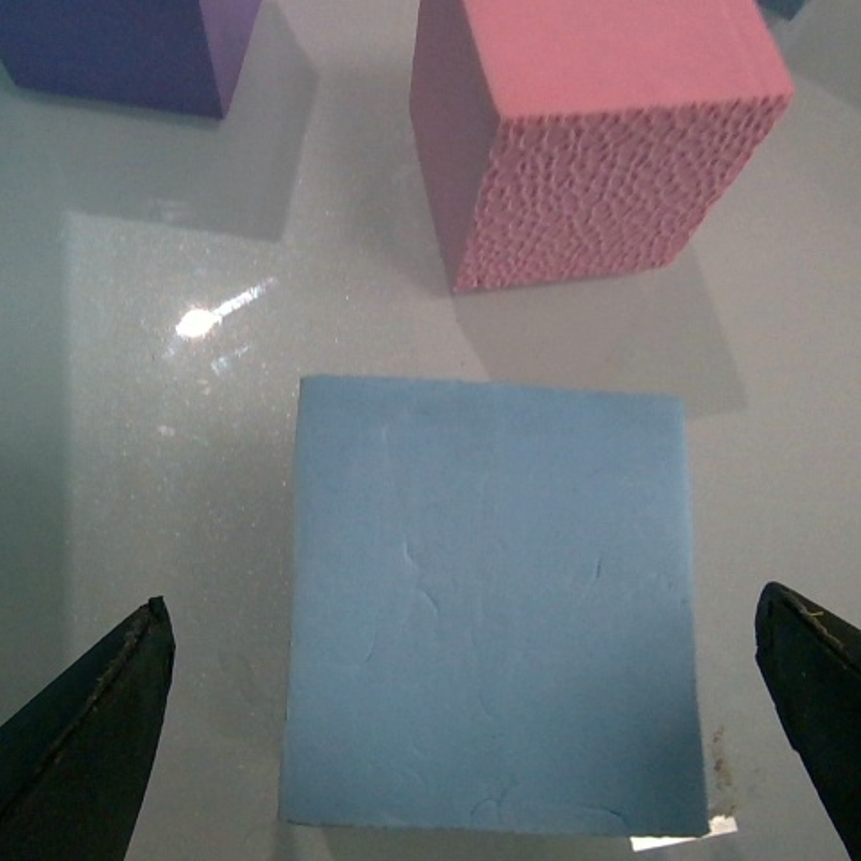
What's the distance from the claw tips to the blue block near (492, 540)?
0.4 inches.
